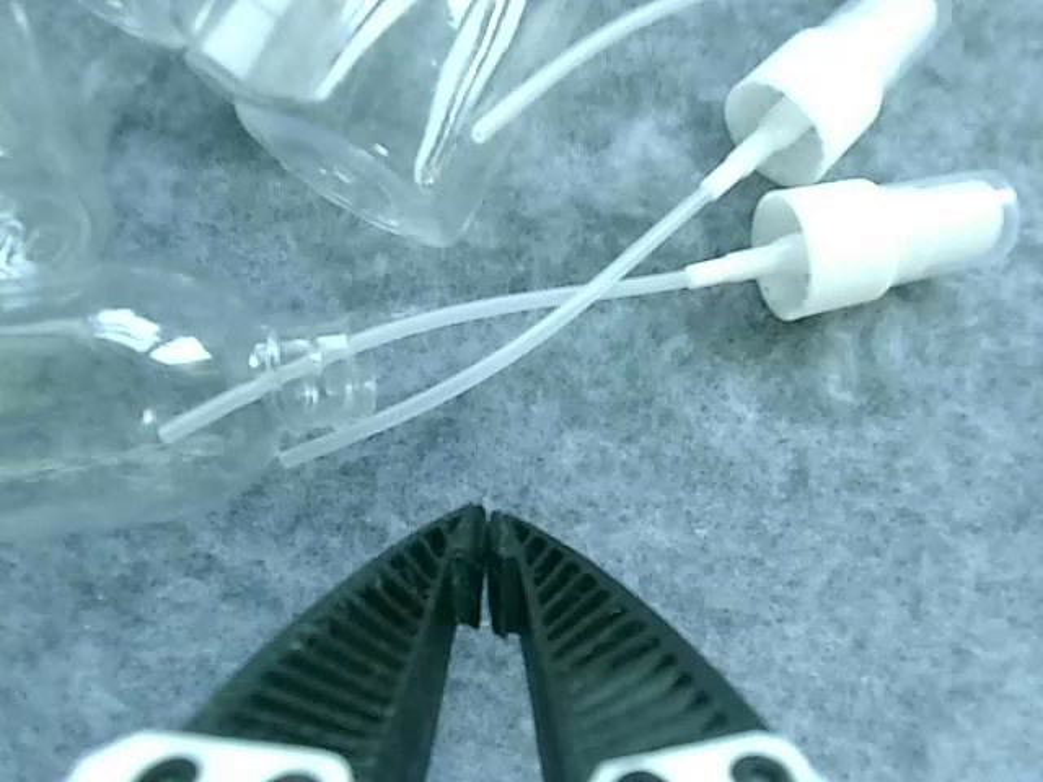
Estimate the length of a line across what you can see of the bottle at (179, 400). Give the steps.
Physical span ≈ 4.6 cm
Edge pixels: (164, 271), (192, 509)
Span in pixels = √((192 − 164)² + (509 − 271)²) = 240 px
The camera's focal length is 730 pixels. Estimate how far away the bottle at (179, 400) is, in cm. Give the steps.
Distance = focal length × physical span / span in pixels = 730 × 4.6 / 240 = 14.0 cm
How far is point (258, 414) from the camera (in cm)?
13.9
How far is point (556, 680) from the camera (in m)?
0.09
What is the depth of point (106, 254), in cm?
14.4
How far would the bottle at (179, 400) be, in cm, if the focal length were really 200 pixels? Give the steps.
Distance = focal length × physical span / span in pixels = 200 × 4.6 / 240 = 3.8 cm
